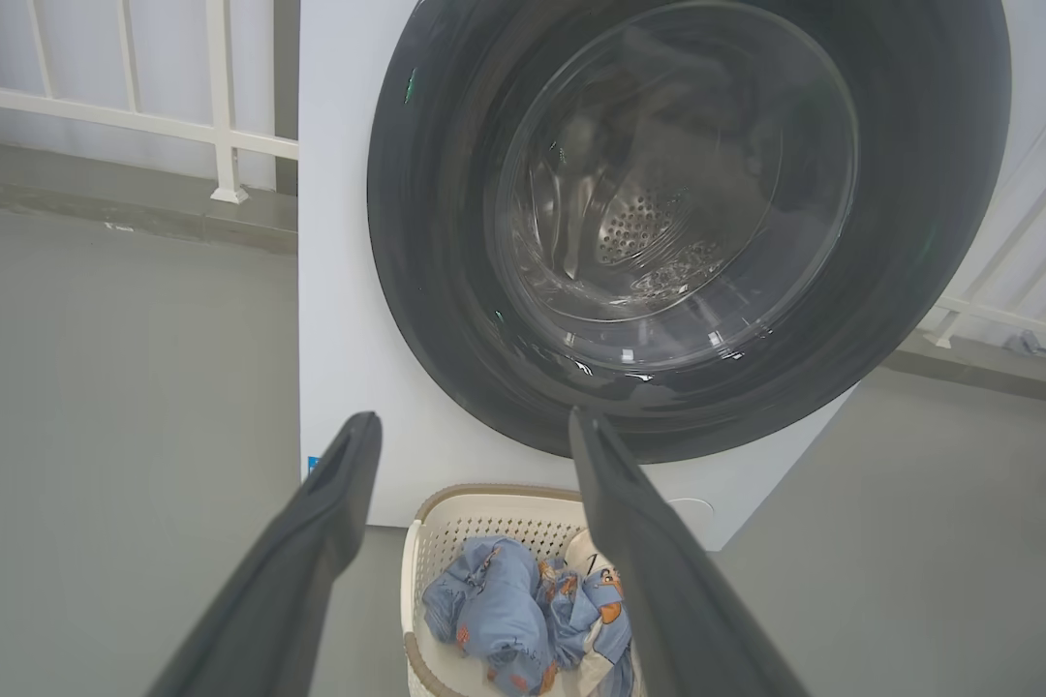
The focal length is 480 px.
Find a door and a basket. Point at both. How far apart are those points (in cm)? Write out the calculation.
Door: at (440, 291), depth ≈ 39.0 cm
Basket: at (461, 509), depth ≈ 52.5 cm
Gap in the image plane ≈ 22.6 cm
Depth gap = 52.5 − 39.0 = 13.5 cm
Straight-line distance = √(gap in the image plane² + depth gap²) = √(22.6² + 13.5²) = 26.3 cm
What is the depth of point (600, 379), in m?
0.458
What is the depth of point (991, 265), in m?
1.287
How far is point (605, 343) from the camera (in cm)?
48.1
